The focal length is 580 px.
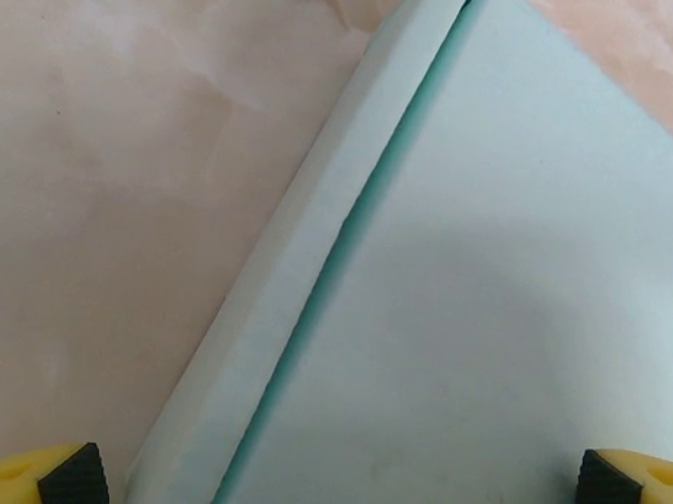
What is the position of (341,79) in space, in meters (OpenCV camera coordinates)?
(0.001, -0.038, 0.128)

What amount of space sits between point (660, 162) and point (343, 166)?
6.5 cm

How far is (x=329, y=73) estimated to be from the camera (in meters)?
0.13

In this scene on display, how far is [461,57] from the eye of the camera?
9.2cm

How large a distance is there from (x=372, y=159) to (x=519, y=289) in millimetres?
33

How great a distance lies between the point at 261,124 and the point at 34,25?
0.148 ft

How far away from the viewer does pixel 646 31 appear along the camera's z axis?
16.9 cm

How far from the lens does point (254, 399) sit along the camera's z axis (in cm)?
7.8

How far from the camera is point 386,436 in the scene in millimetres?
85

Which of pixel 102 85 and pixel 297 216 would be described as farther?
pixel 102 85

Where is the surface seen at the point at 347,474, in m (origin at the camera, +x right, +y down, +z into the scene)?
(0.002, 0.032, 0.082)

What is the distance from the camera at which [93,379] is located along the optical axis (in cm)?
10.3

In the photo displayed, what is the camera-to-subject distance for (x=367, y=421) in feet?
0.28

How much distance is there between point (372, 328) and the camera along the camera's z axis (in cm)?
8.5

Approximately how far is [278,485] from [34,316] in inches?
2.13

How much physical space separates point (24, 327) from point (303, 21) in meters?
0.08

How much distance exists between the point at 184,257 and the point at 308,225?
3.9cm

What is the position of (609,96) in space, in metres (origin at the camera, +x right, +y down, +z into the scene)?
(0.050, -0.028, 0.105)

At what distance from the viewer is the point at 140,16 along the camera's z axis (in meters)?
0.11

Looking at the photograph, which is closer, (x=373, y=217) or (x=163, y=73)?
(x=373, y=217)

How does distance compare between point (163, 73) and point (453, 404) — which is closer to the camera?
point (453, 404)
